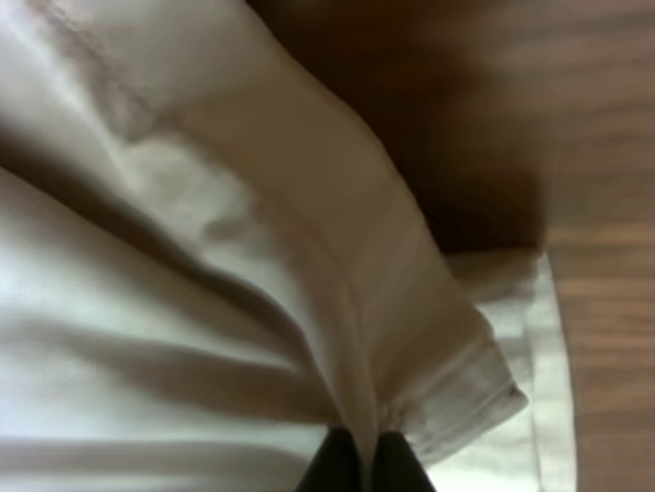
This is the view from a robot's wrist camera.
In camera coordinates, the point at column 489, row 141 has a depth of 132mm.
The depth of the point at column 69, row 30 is 127mm.
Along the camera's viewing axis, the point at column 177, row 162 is 138mm out.
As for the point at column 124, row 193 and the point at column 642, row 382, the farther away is the point at column 642, row 382.
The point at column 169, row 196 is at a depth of 141mm.
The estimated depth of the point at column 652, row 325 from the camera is 158mm.
